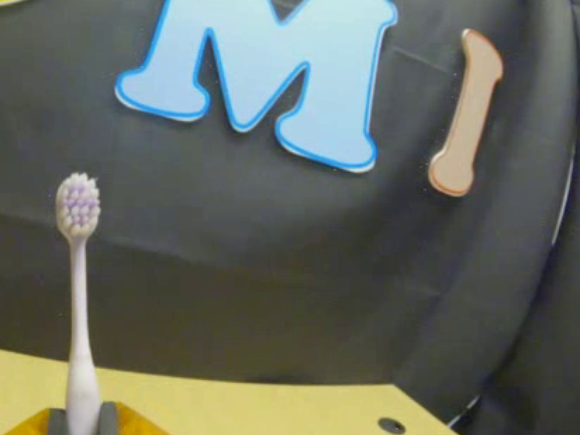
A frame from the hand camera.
### How far off is point (456, 266) from whoever took this picture, in m? Use a full sentence.
In this image, the depth of point (456, 266) is roughly 0.775 metres.

### Compute the depth of point (270, 72) in camera coordinates. (in m) Use a full sentence.
The camera is separated from point (270, 72) by 0.571 metres.

### 0.4 metres: is point (193, 365) farther than that from the camera? (Y/N)
Y.

### Does point (110, 296) appear deeper in the image than point (369, 321)? (Y/N)
N.

### How far into the scene is point (52, 244), counting from the camera, in m? Use a full sentence.
From the lens, point (52, 244) is about 0.478 metres away.

### Point (359, 26) to point (270, 72), how far, in m? Use a full sentence.
A string stretched from point (359, 26) to point (270, 72) would measure 0.193 metres.

### Estimate depth: point (359, 26). (in m) Use a full sentence.
The z-distance from the camera to point (359, 26) is 0.638 metres.

